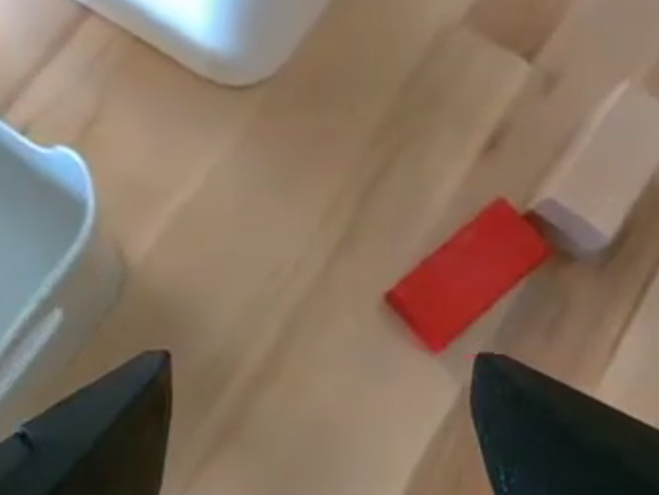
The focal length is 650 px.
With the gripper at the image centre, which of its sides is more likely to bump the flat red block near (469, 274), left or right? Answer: Right
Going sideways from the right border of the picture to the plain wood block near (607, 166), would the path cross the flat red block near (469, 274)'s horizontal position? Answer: No
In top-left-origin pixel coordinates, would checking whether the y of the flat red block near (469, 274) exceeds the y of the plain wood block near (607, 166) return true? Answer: Yes
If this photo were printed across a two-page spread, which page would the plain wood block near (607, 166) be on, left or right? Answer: Right
